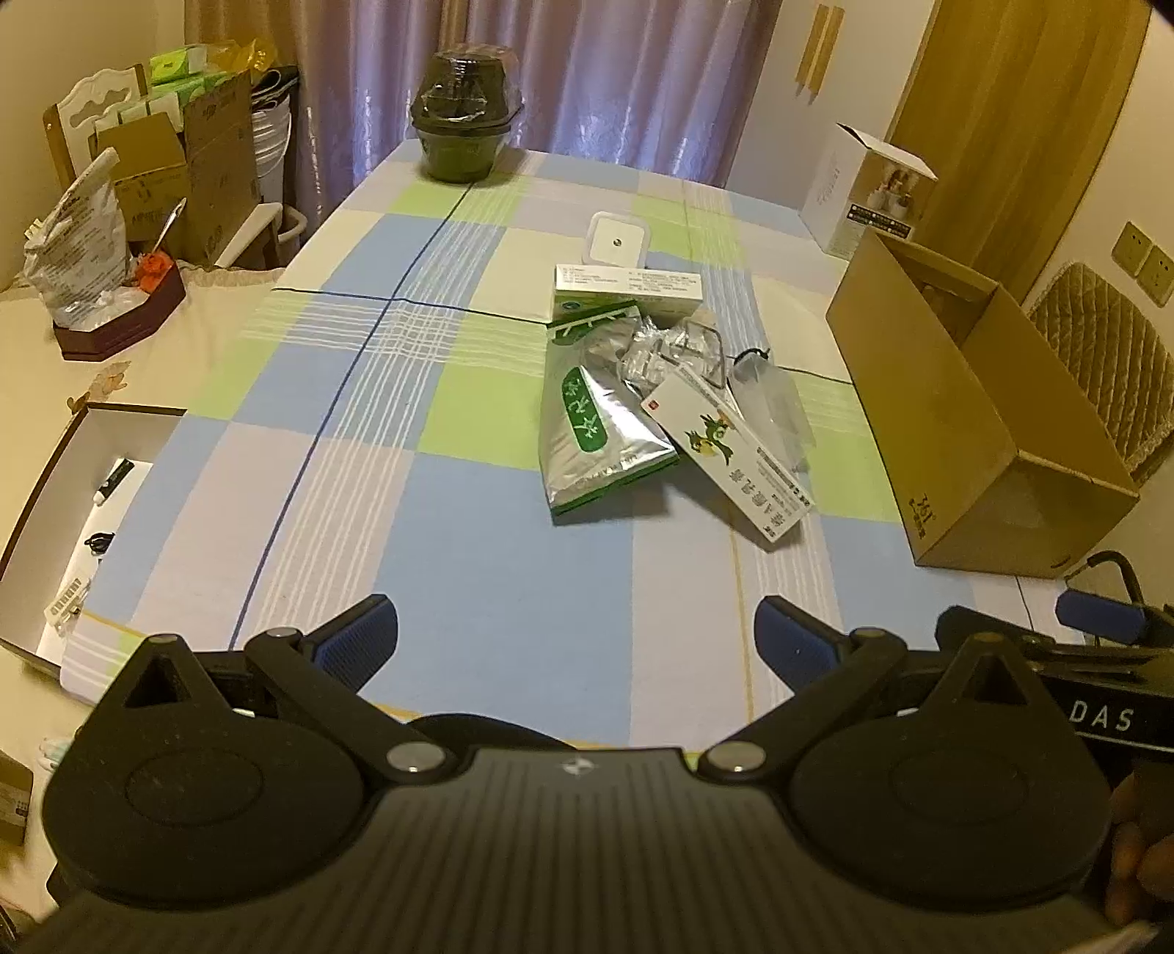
Determine the physical width of the white carton at (711, 432). [cm]
About 3.9 centimeters.
Distance of the cardboard box at (1009, 475) from the lens? [cm]
The cardboard box at (1009, 475) sits about 27.9 centimeters away.
Next, the distance between the white carton at (711, 432) and the cardboard box at (1009, 475). [cm]
Around 21.0 centimeters.
How far is the silver-green pouch from where the picture was taken? [cm]
Close to 34.0 centimeters.
